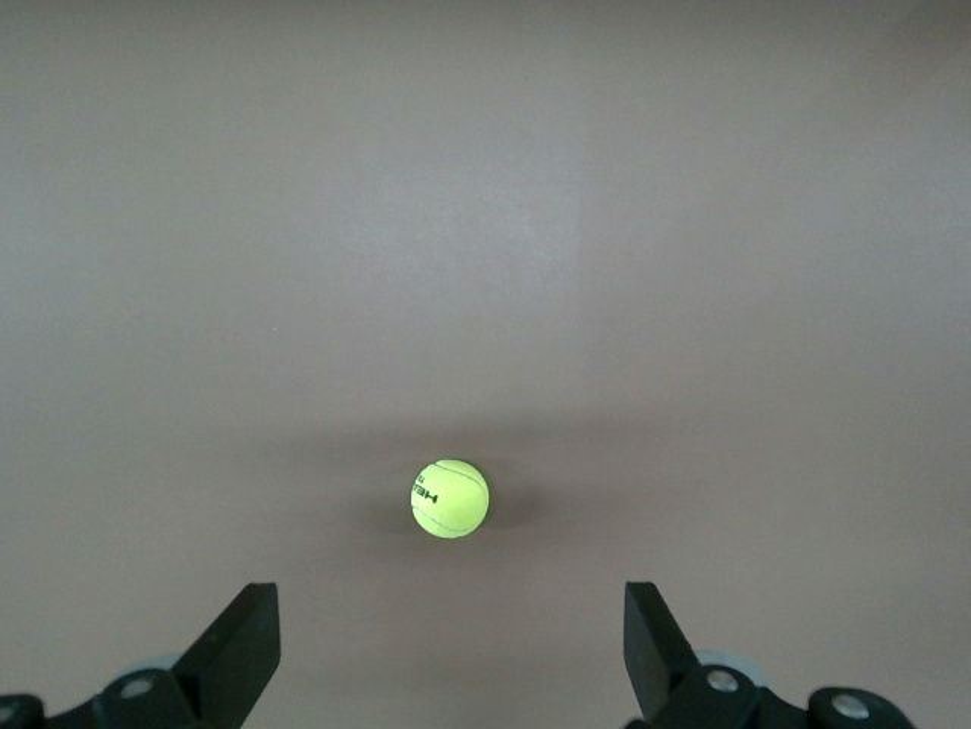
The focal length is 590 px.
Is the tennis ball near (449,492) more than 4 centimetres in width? Yes.
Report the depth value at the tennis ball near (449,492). ~47.4 centimetres.
